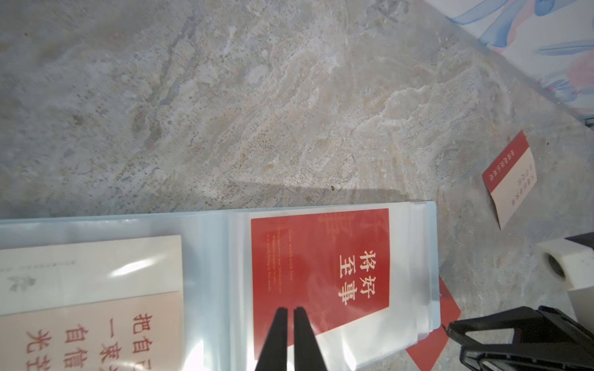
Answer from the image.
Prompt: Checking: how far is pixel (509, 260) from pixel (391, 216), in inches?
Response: 10.8 in.

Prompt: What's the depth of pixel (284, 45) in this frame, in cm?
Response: 20.1 cm.

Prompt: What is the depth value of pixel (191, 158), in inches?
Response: 6.5 in.

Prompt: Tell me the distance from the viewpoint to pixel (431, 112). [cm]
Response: 28.5 cm.

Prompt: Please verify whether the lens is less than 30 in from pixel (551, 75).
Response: Yes.

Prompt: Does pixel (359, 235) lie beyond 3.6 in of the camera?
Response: Yes.

